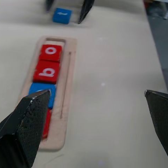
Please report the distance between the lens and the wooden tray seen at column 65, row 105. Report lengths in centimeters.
16.7 centimeters.
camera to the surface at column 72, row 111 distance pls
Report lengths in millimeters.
167 millimeters.
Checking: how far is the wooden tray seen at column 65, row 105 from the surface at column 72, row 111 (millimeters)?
12 millimeters.
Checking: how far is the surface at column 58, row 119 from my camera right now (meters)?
0.157 meters.
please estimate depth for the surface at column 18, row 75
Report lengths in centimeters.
18.6 centimeters.
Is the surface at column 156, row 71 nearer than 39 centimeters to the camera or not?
Yes.
